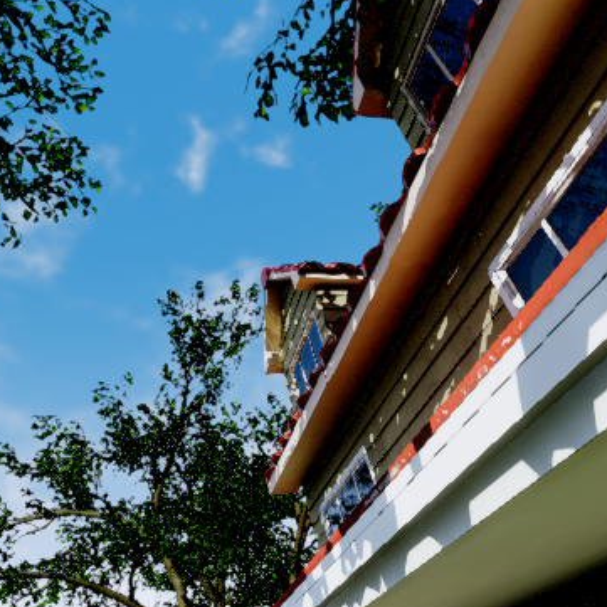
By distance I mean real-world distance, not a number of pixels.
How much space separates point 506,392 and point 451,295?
3.70 meters

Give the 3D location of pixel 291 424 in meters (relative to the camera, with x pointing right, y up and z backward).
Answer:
(-0.16, -1.79, -7.66)

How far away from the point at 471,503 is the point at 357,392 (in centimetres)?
526

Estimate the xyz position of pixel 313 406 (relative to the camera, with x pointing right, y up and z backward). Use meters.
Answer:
(0.14, -1.35, -6.81)

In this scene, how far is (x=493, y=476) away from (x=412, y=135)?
15.5 feet

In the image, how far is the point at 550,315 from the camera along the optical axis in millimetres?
1180

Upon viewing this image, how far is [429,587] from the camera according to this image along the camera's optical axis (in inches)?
85.5

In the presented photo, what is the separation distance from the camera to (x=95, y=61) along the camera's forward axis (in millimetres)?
11326

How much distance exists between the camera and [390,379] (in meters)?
5.92

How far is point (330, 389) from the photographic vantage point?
256 inches

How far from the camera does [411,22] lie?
5.65 meters

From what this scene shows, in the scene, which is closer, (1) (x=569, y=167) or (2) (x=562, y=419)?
(2) (x=562, y=419)

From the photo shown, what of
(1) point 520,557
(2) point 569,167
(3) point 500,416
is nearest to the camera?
(3) point 500,416

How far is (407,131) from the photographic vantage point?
18.6 ft

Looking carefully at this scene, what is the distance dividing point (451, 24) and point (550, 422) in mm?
4807

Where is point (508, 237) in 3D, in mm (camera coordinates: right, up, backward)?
(1613, 489, -4221)

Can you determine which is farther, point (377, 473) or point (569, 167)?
point (377, 473)

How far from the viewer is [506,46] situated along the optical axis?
12.1 feet

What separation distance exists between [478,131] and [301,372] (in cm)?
543

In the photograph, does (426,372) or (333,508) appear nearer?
(426,372)

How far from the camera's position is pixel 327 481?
7632 mm

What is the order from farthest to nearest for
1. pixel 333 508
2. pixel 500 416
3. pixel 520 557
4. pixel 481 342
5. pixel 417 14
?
pixel 333 508
pixel 417 14
pixel 481 342
pixel 520 557
pixel 500 416

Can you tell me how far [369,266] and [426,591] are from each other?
367 centimetres
